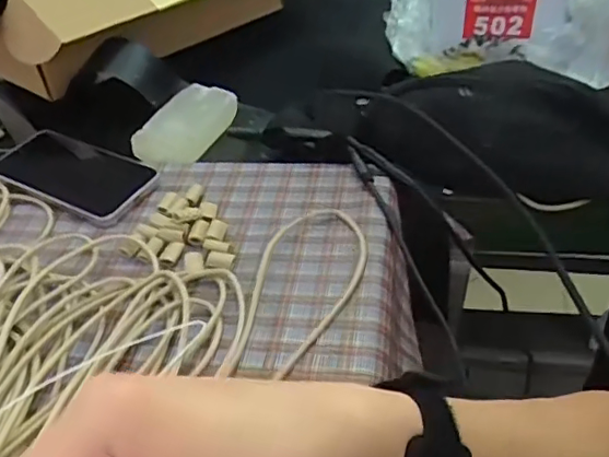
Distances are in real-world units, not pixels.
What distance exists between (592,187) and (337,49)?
0.370 meters

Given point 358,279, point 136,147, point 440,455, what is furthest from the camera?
point 136,147

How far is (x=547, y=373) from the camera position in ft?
2.458

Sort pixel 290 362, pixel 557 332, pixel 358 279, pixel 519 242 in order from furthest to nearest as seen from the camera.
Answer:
1. pixel 557 332
2. pixel 519 242
3. pixel 358 279
4. pixel 290 362

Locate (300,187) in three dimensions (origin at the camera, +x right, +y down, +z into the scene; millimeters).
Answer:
(-4, -35, 528)

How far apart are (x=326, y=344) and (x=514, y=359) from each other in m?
0.444

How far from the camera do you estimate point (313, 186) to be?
1.725 feet

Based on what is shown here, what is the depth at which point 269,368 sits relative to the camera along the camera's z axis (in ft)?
1.301

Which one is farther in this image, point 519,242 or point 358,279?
point 519,242

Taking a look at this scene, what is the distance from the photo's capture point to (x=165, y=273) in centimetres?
44.8

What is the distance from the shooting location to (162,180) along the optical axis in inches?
21.75

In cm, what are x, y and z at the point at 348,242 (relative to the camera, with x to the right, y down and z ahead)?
(3.3, 1.0, 47.1)

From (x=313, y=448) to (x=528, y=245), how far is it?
39.4 centimetres

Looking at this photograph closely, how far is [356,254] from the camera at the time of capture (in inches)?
18.01

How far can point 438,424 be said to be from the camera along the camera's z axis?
0.271 meters

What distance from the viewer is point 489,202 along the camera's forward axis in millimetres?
551

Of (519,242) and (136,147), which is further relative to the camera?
(136,147)

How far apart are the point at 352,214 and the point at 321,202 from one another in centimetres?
3.1

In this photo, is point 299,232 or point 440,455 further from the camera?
point 299,232

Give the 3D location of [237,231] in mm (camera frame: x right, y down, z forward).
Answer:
(-53, 2, 495)

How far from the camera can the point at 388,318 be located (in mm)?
418

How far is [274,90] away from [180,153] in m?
0.308

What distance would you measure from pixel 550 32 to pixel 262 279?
1.644 feet
